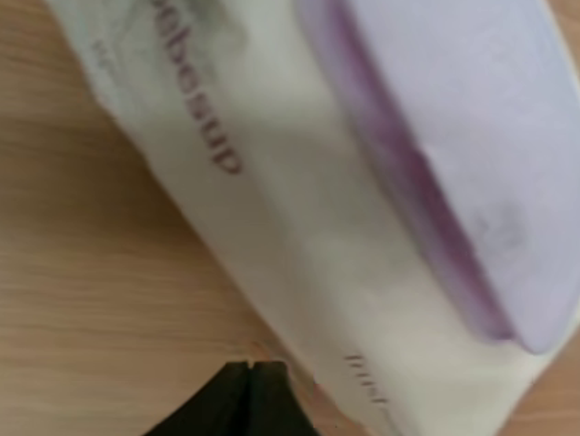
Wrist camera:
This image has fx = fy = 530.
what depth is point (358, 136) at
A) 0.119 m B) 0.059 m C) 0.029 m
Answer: A
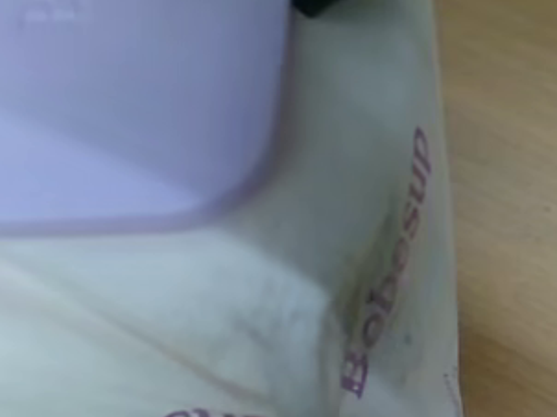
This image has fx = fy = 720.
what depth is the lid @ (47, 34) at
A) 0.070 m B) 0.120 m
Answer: B
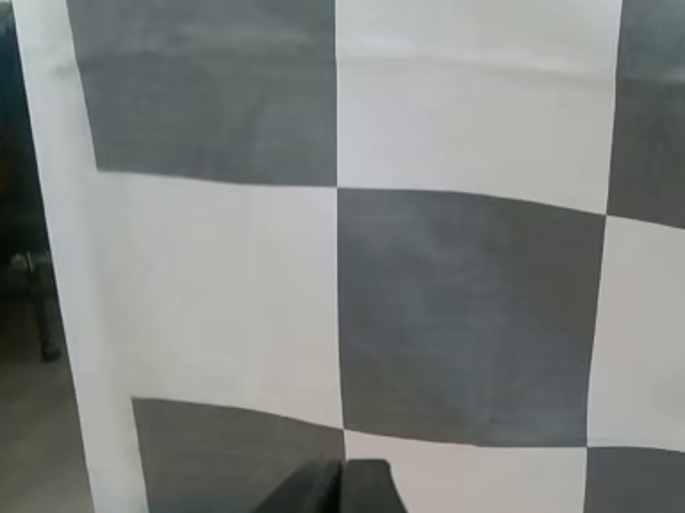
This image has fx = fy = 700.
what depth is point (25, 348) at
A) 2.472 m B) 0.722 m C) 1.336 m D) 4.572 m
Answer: A
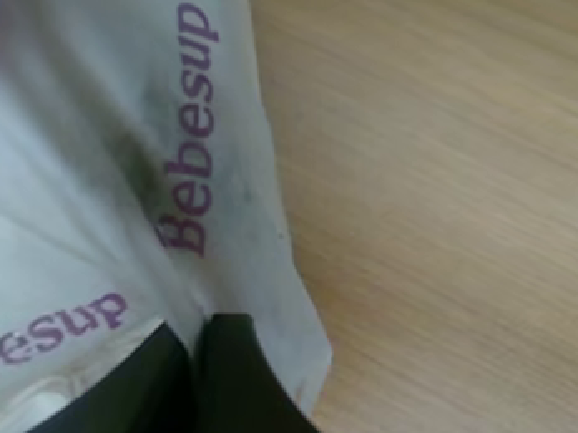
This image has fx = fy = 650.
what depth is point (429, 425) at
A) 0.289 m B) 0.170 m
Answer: B
